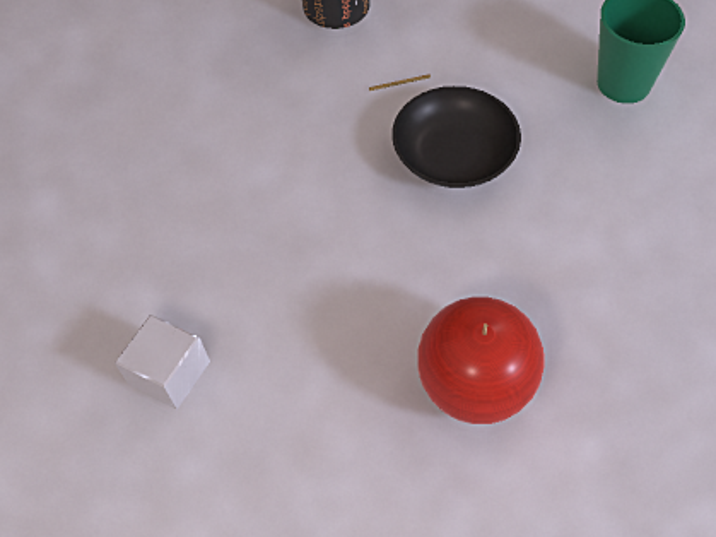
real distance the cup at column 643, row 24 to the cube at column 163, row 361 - 46.4 cm.
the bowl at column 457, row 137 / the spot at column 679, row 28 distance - 19.5 cm.
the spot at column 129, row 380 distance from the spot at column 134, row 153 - 20.6 cm.
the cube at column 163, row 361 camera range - 58.9 cm.
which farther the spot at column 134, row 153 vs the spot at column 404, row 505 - The spot at column 134, row 153.
